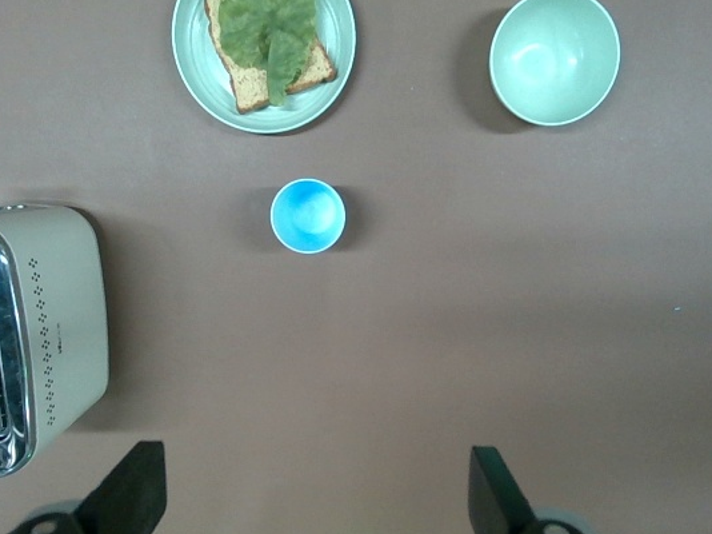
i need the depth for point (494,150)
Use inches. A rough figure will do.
24 inches or so.
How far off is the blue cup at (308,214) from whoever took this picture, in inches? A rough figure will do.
Maybe 24 inches.
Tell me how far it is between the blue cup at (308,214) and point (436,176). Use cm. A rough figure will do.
Best guess: 16 centimetres.
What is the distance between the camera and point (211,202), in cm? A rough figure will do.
Looks like 61 centimetres.
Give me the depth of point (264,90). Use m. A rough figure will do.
Somewhere near 0.57 metres.
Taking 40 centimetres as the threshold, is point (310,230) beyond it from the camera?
Yep.
